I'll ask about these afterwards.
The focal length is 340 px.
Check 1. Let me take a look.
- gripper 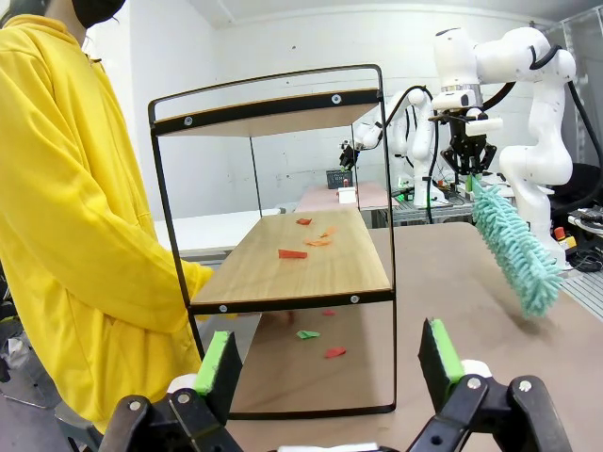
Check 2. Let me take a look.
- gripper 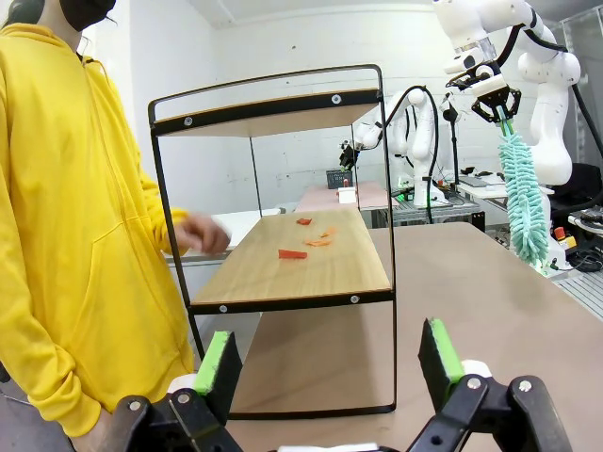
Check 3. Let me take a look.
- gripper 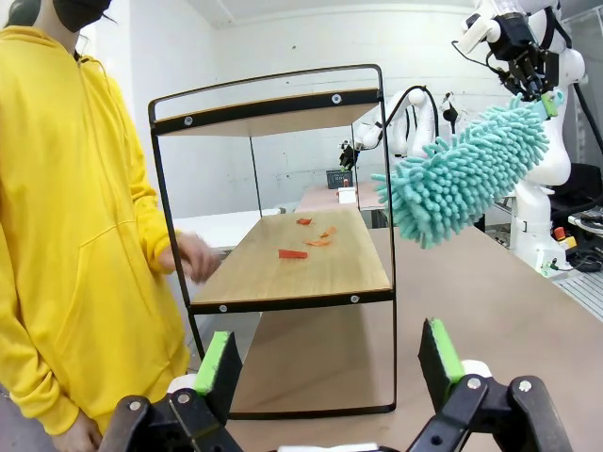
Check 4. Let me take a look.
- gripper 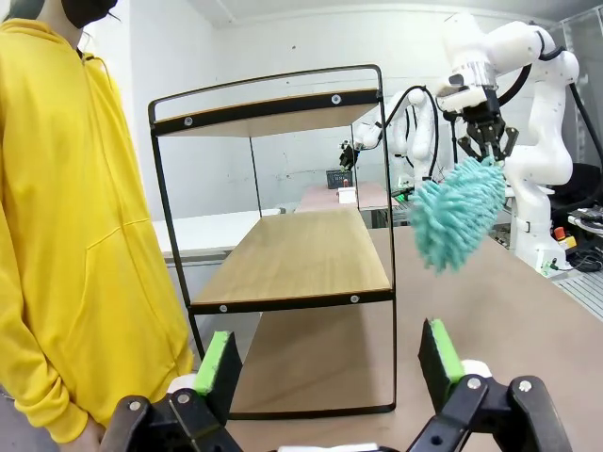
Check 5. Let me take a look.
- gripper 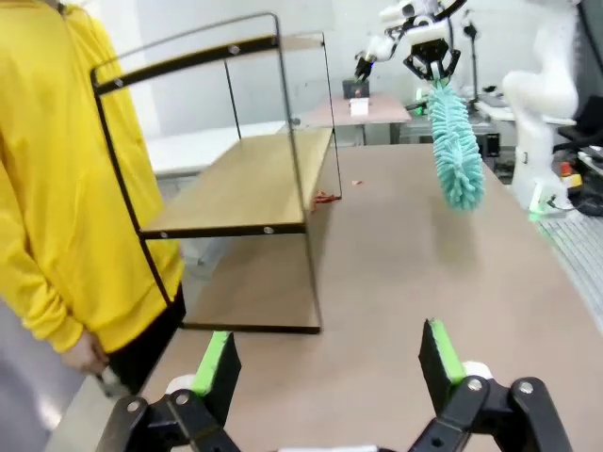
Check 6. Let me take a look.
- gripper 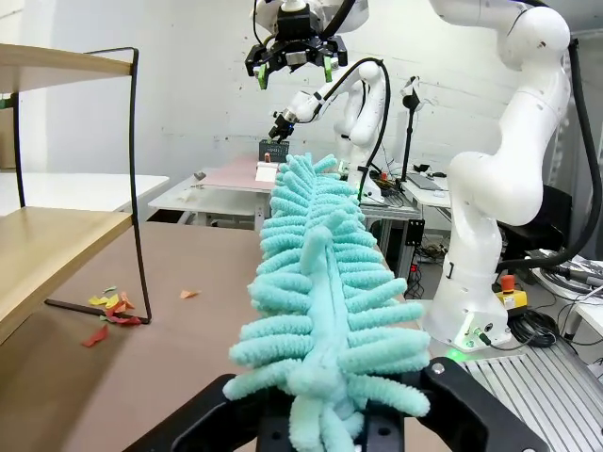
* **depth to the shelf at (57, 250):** 26.5 centimetres.
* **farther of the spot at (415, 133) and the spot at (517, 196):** The spot at (415, 133).
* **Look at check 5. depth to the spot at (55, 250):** 45.4 centimetres.
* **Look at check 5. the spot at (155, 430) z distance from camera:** 8.6 centimetres.
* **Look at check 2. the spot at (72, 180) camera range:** 37.0 centimetres.
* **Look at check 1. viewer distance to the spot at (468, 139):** 63.5 centimetres.
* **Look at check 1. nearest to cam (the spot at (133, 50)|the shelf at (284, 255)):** The shelf at (284, 255).
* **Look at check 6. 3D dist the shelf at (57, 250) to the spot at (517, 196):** 63.7 centimetres.
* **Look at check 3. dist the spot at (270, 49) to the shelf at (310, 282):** 362.8 centimetres.
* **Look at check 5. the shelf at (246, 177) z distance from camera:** 47.6 centimetres.
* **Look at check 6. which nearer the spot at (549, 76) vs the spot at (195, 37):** The spot at (549, 76).
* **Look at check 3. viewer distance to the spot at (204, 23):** 292.8 centimetres.
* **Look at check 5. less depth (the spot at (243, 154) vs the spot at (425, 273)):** The spot at (425, 273).
